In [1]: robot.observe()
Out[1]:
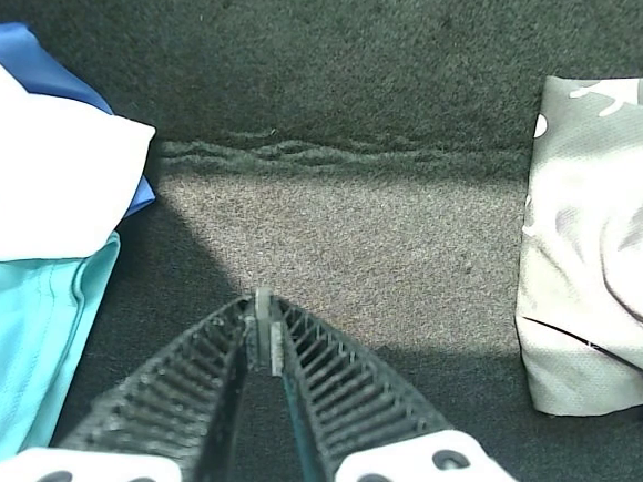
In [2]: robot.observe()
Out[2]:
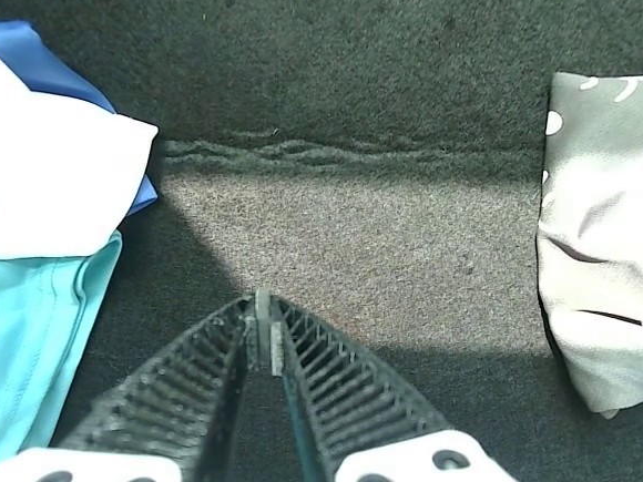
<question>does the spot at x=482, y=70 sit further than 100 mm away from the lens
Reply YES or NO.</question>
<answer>YES</answer>
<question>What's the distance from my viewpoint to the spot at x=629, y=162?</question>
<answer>about 225 mm</answer>
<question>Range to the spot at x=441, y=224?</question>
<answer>about 234 mm</answer>
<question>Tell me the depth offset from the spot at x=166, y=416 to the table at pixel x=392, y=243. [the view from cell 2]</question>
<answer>about 144 mm</answer>
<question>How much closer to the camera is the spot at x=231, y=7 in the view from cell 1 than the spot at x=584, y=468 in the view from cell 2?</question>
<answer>42 mm</answer>
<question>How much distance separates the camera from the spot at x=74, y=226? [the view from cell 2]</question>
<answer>about 203 mm</answer>
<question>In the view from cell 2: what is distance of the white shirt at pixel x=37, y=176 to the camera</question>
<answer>about 199 mm</answer>
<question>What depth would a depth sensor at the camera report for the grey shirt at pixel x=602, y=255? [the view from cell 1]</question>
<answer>about 233 mm</answer>
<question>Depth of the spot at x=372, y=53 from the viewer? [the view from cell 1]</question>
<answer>about 219 mm</answer>
